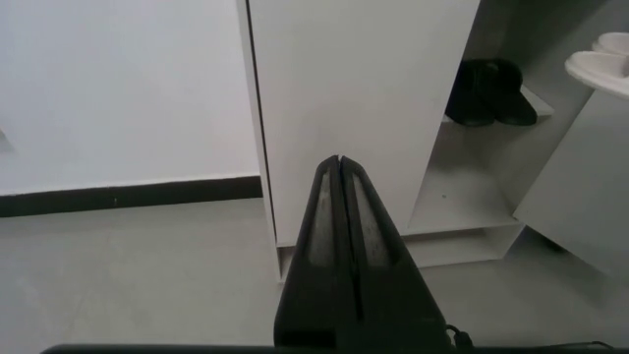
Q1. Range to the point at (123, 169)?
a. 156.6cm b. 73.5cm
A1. b

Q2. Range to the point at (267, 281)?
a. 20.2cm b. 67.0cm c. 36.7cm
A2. b

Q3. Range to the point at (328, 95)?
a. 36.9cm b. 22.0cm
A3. a

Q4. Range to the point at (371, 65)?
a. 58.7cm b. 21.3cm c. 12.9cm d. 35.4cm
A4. d

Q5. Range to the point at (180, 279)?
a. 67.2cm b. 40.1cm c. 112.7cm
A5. a

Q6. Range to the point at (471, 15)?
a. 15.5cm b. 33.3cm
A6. b

